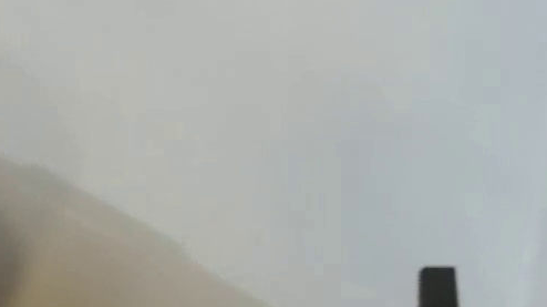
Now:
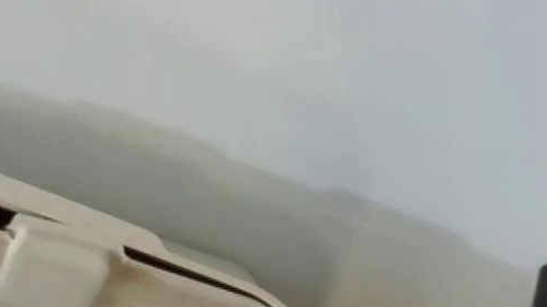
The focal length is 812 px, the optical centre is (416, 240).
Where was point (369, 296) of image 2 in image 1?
[64, 295]
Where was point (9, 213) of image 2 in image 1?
out of view
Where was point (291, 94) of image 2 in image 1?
out of view
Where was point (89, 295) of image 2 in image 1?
out of view
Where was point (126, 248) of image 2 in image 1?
out of view
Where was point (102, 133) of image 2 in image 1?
out of view
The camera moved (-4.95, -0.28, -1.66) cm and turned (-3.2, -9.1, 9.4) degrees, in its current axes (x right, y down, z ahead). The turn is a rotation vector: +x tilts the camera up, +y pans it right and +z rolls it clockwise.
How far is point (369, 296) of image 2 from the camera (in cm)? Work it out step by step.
Same point in image 1: (64, 295)
Lens distortion: small
With the camera's turn undone = (64, 295) rotated by (3.2, 9.1, -9.4) degrees = (218, 291)
Disparity in x = 218 - 369 = -151 px
Pixels from centre = 218 - 416 = -198 px
Depth = (focal length × move right - pixels from centre × move ahead) / disparity = (812 × (-4.95) - (-198) × (-1.66)) / (-151) = (-4019.4 - 328.68) / (-151) = -4348.08 / (-151) = 28.8 cm
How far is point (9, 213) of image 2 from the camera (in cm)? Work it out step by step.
Same point in image 1: out of view, so can't triangulate
Estimated depth ≈ 22.7 cm
